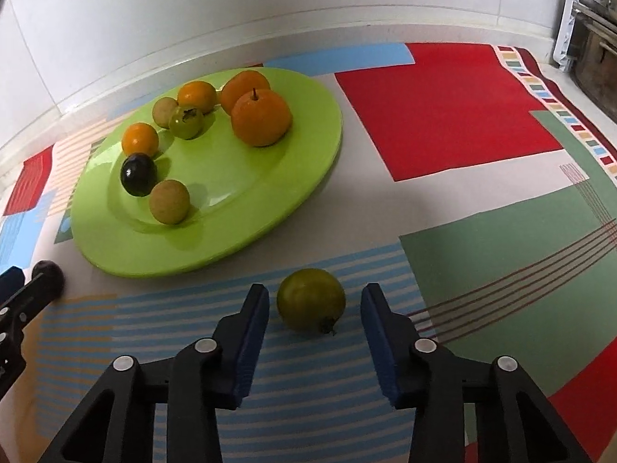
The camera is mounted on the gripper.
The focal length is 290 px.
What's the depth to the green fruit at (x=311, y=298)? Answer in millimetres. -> 106 mm
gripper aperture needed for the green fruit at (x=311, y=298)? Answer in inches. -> 1.1 in
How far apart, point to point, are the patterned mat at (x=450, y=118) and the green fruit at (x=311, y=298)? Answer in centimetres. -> 18.1 cm
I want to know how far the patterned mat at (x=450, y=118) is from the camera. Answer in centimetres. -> 20.1 cm
